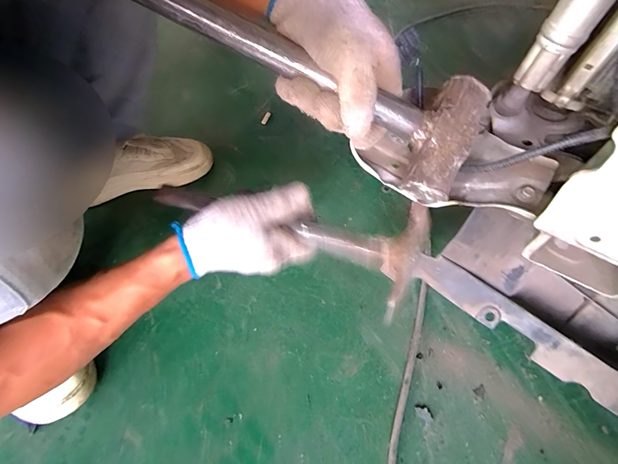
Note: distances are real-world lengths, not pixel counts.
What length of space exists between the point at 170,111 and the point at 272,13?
53.1 cm

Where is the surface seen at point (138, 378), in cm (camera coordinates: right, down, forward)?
(-23.5, 20.2, 46.1)

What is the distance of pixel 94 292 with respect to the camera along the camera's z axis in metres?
0.291

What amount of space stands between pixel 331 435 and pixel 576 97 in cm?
47.9

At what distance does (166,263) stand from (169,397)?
9.91 inches

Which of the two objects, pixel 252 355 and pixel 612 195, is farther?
pixel 252 355

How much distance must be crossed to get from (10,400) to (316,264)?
1.321 ft

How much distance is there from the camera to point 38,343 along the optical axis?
26.9 cm

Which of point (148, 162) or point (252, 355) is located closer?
point (252, 355)

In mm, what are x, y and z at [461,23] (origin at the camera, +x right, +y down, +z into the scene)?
(478, -653, 1051)

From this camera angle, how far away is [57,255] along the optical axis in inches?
7.68

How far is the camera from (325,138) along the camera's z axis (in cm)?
75.1

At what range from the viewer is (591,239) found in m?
0.268

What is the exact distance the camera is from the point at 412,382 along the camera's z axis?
48.3cm

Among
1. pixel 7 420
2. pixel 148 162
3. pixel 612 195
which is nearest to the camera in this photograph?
pixel 612 195

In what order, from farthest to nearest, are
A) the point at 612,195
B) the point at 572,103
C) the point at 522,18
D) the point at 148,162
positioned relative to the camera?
1. the point at 522,18
2. the point at 148,162
3. the point at 572,103
4. the point at 612,195

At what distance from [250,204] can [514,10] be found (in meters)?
1.259

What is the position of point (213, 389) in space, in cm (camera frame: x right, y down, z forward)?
(-13.1, 21.6, 46.0)

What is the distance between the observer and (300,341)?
0.503 m

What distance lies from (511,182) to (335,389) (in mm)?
345

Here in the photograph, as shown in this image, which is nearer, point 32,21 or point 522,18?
point 32,21

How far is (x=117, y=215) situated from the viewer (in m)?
0.585

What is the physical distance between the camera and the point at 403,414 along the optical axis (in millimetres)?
459
